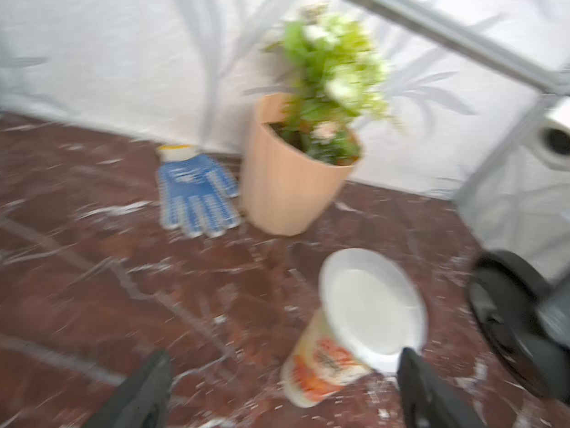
distance from camera to the milk tea cup @ (321, 362)? Around 330 millimeters.
Which sits further from the lens, the black domed lid @ (511, 325) or the leak-proof paper @ (371, 301)? The leak-proof paper, it's more distant.
Would point (161, 202) be farther from the viewpoint than point (521, 344)? Answer yes or no. Yes.
